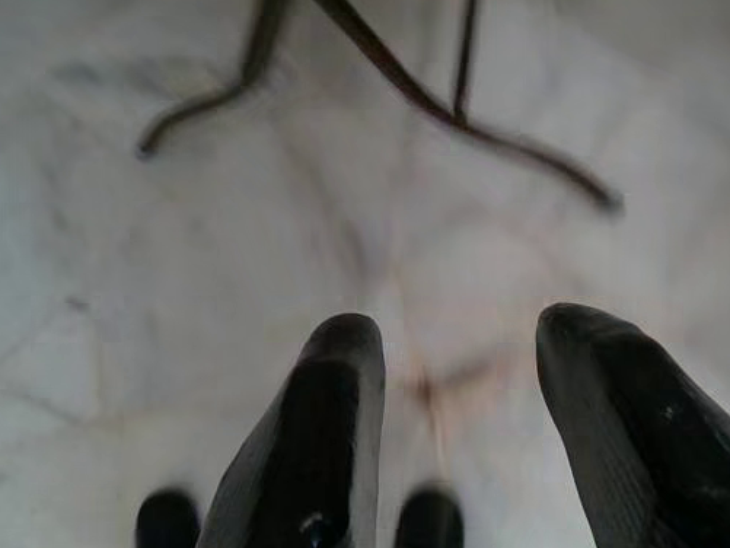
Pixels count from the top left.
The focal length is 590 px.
From the camera's viewpoint, is point x=369, y=251 closer in than point x=2, y=231?
Yes

For point x=117, y=547 and point x=56, y=226, which is farther from the camera?
point x=56, y=226

hey which is further back, point x=37, y=213 or point x=442, y=110
point x=37, y=213

Give the depth of point x=682, y=63 relative to the camera. I need it in millimetres. A rough figure will do. Leave out the unit.
799

